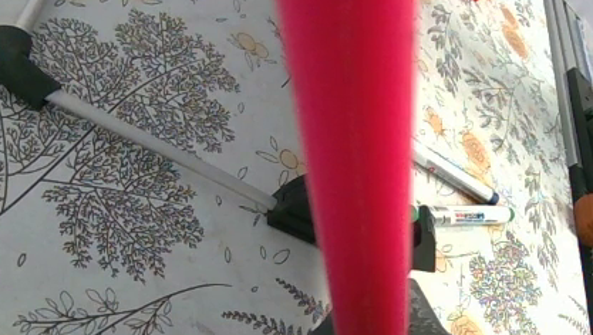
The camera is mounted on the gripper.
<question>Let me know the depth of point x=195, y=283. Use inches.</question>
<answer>around 7.9 in</answer>
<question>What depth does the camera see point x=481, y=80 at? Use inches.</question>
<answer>around 17.7 in</answer>
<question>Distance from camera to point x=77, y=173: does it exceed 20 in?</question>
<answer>no</answer>
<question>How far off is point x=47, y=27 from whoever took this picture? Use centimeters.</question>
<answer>around 21.9 cm</answer>
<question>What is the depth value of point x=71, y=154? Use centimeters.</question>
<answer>around 19.8 cm</answer>
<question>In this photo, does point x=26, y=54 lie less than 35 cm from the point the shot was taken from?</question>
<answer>yes</answer>
